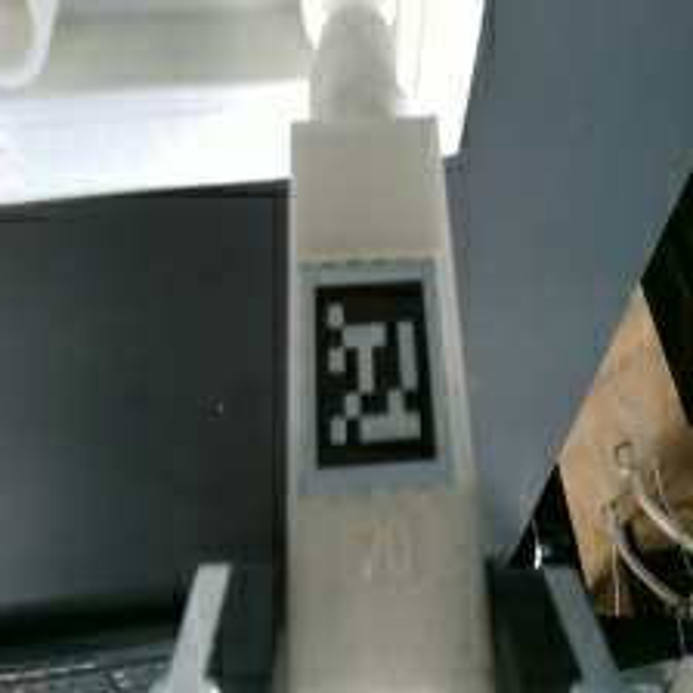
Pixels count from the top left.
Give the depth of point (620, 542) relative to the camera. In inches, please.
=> The camera is 89.4 in from point (620, 542).
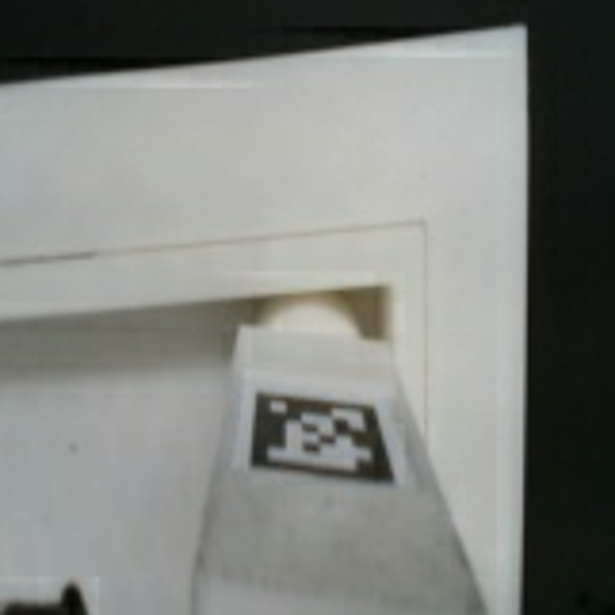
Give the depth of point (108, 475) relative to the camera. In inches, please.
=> The camera is 6.1 in from point (108, 475).
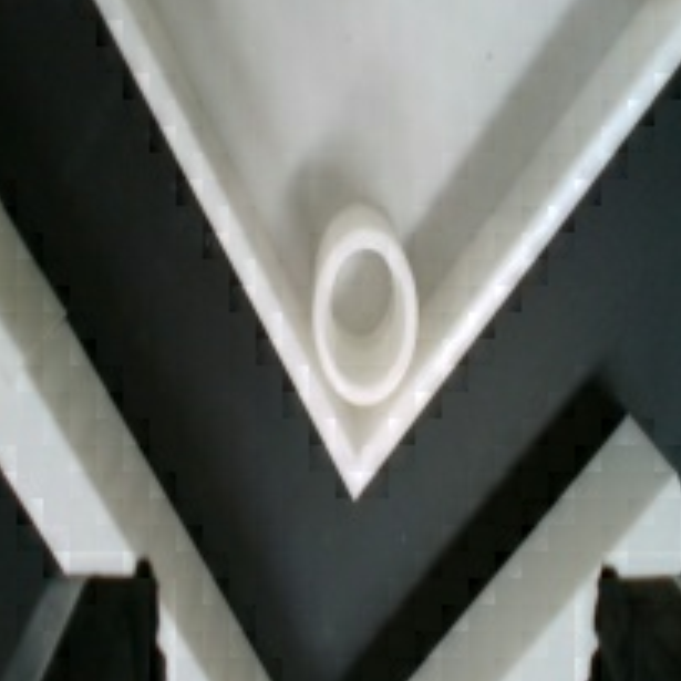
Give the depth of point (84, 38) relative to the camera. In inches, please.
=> The camera is 6.7 in from point (84, 38).
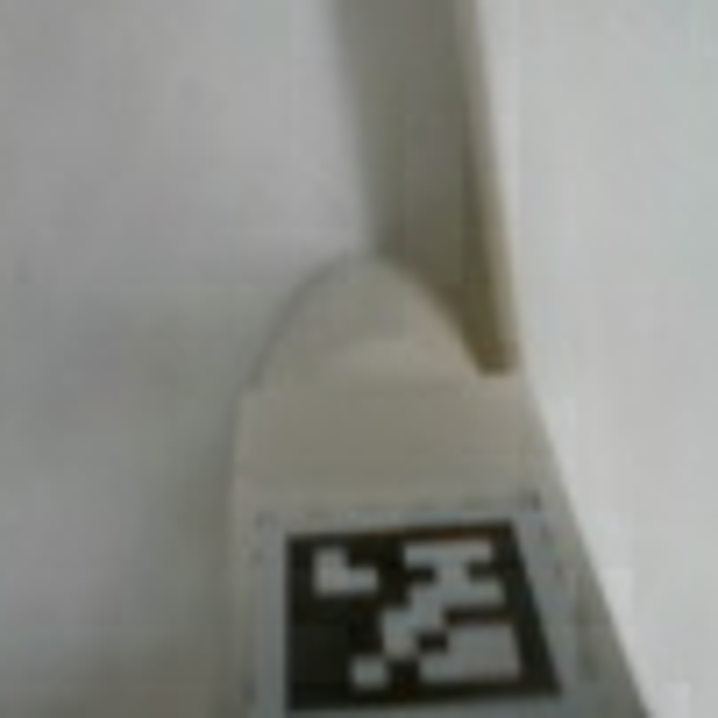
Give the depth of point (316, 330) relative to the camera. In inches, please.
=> The camera is 5.5 in from point (316, 330).
